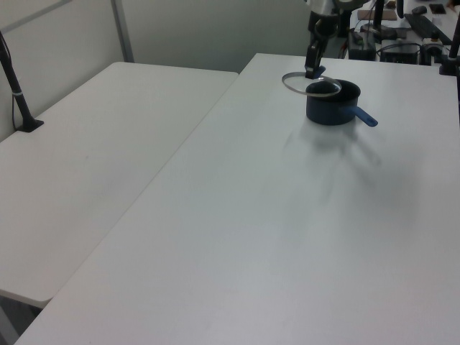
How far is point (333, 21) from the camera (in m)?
1.123
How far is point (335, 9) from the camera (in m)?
1.093
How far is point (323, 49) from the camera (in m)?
1.215
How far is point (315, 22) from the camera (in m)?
1.128
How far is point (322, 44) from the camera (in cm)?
117.0
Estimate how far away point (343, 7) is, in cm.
98.9
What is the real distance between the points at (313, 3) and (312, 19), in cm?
4.0
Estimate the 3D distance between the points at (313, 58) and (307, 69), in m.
0.051
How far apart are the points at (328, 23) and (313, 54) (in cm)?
8.4
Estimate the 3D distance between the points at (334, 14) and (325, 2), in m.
0.038
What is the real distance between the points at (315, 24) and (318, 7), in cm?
4.4
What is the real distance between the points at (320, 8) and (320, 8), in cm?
0.3
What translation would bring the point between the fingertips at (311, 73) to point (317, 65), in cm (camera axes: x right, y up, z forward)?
1.8, 2.5, 0.9
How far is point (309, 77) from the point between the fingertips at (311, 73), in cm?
3.4
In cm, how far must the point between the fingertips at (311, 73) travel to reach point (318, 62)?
3.8
